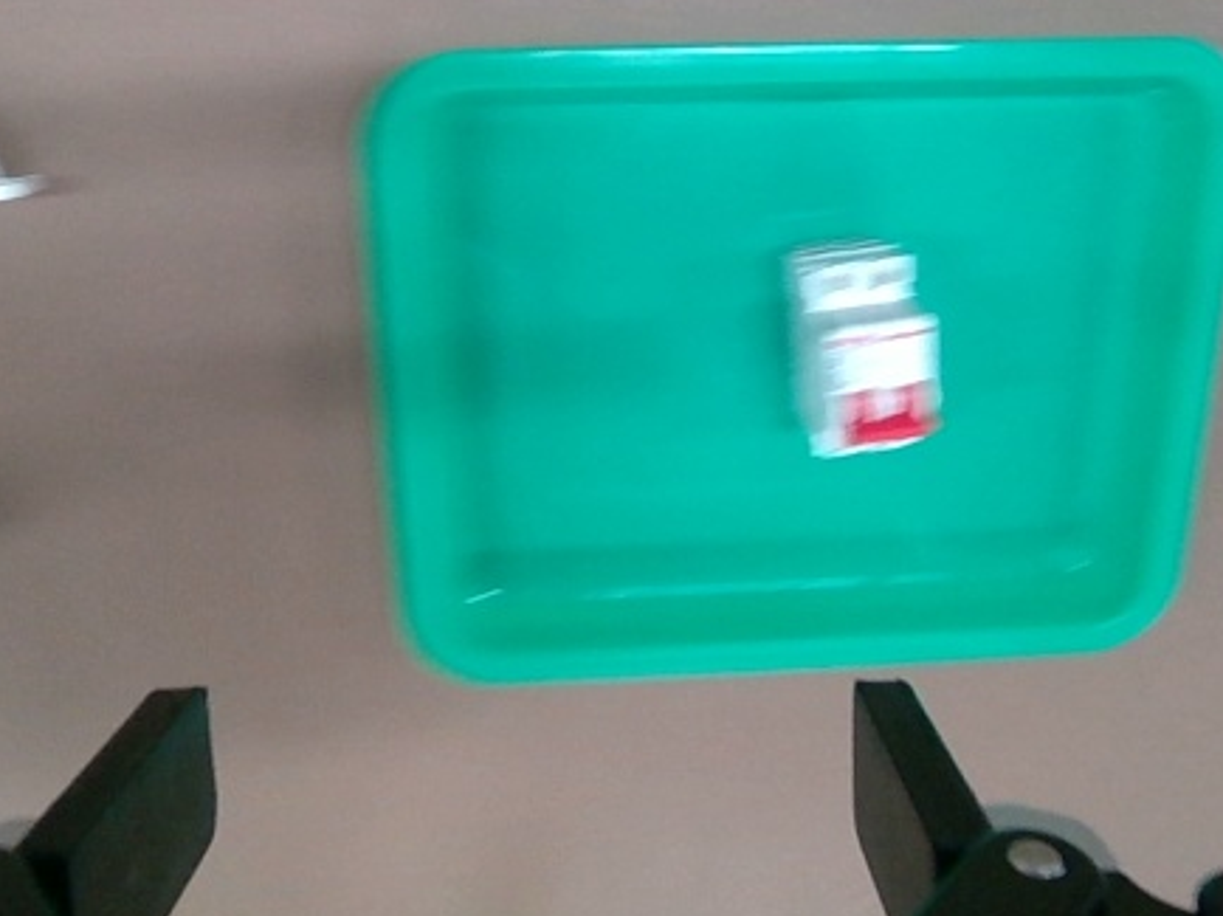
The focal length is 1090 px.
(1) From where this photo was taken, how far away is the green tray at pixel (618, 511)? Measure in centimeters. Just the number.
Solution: 47.0
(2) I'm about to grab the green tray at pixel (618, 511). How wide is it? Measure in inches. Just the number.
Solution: 13.2
